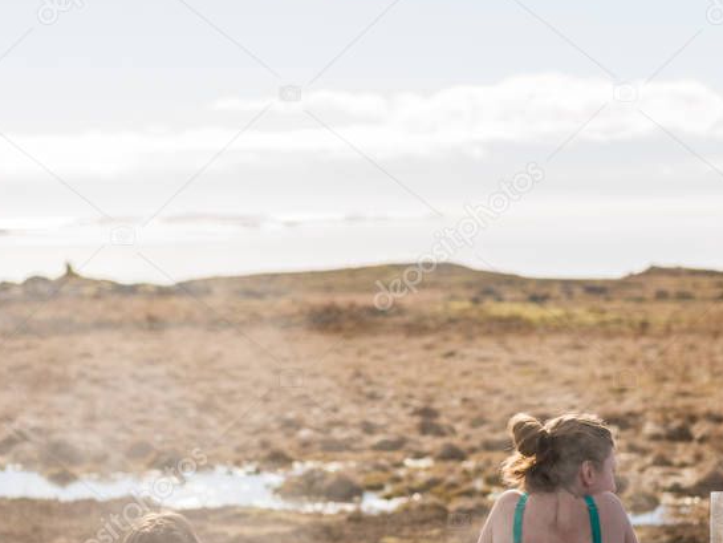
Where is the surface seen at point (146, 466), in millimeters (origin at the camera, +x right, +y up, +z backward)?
(-2896, -2630, -19711)

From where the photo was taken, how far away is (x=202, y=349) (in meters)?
37.9

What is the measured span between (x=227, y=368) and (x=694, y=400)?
12437 millimetres

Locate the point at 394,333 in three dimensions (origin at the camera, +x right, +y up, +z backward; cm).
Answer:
(87, -163, -3812)

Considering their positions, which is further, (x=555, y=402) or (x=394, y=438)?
(x=555, y=402)

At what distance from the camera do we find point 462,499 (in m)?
15.6

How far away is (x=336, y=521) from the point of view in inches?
563

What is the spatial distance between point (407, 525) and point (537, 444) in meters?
9.34

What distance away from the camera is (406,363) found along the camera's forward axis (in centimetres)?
3373

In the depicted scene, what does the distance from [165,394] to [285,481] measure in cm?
1237

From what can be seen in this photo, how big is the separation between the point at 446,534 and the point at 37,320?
27.3m

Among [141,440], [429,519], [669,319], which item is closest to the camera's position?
[429,519]

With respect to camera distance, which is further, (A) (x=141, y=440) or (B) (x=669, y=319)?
(B) (x=669, y=319)

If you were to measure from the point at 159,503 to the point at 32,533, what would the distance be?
5.30ft

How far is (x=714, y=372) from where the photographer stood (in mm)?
31795

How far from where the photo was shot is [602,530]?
4.92 metres

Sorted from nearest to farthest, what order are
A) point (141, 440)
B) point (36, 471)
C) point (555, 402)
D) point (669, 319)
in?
point (36, 471) < point (141, 440) < point (555, 402) < point (669, 319)

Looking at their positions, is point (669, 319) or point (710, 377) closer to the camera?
point (710, 377)

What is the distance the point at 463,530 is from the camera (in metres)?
13.8

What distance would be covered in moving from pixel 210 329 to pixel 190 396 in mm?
12931

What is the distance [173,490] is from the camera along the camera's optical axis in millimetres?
16263

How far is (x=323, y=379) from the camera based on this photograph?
1276 inches

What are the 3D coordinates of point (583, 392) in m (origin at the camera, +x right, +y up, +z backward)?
(4.45, -2.43, -29.30)
